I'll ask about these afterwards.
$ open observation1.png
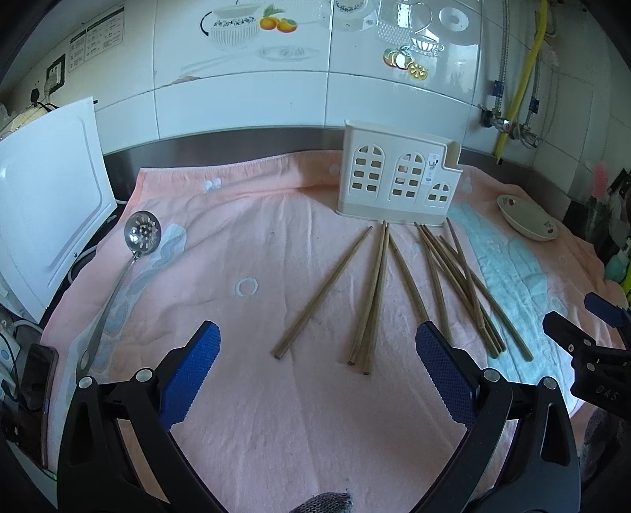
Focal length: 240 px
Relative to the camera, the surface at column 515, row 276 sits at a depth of 292 mm.
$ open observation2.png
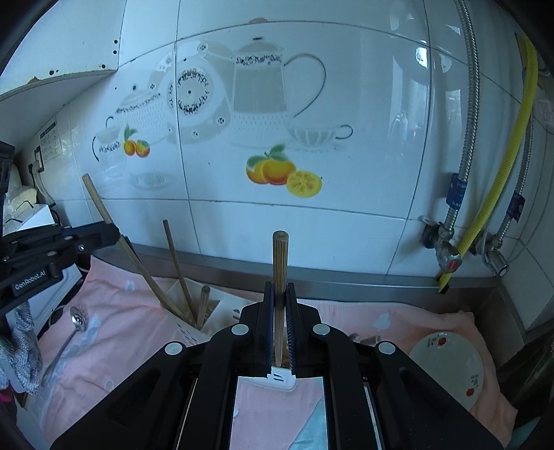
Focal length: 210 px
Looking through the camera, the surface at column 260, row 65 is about 191 mm away.
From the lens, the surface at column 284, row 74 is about 194 mm away.
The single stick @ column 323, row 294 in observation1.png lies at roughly 253 mm from the camera.
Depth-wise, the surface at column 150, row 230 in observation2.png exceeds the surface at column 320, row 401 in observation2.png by 113 mm.
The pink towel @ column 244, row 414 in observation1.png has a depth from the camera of 153 mm.
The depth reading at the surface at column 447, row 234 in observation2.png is 224 mm.
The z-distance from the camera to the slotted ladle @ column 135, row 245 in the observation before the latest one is 274 mm.
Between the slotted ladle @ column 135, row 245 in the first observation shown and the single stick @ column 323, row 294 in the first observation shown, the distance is 271 mm.
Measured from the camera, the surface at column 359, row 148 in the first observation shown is 309 mm away.
